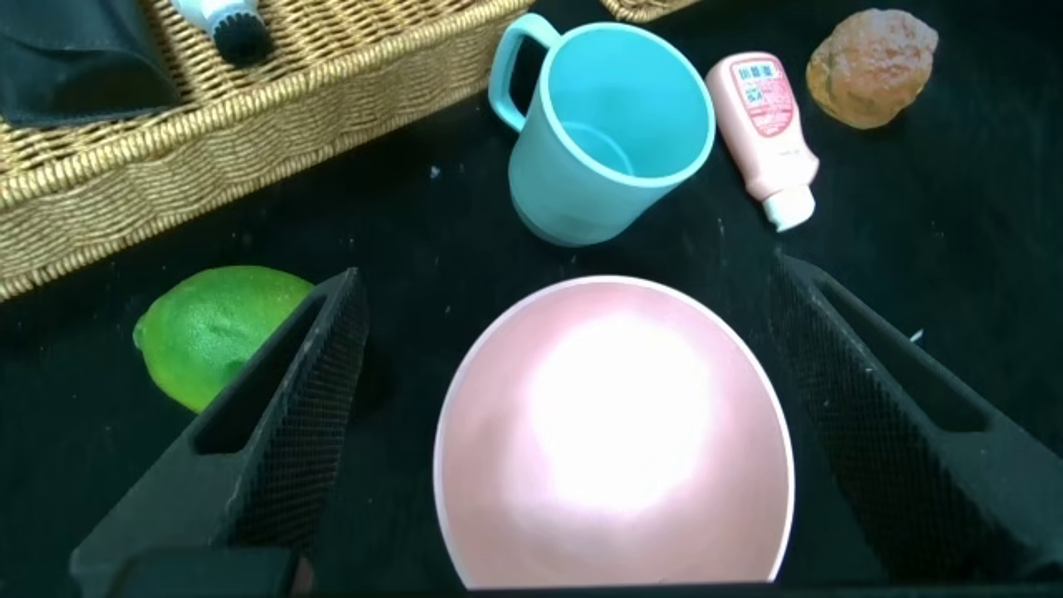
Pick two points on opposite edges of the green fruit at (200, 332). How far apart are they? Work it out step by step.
Actual size ~ 5.7 cm
Opposite edges: (156, 384), (258, 266)
Size in the image = sqrt((258 - 156)**2 + (384 - 266)**2) = 156 px
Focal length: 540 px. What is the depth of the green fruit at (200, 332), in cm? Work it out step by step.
Depth = focal length * actual size / size in the image = 540 * 5.7 / 156 = 19.7 cm
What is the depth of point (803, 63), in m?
0.394
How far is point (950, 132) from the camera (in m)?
0.412
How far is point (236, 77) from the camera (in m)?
0.277
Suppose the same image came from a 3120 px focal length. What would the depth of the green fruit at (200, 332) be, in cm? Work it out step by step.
Depth = focal length * actual size / size in the image = 3120 * 5.7 / 156 = 114.0 cm
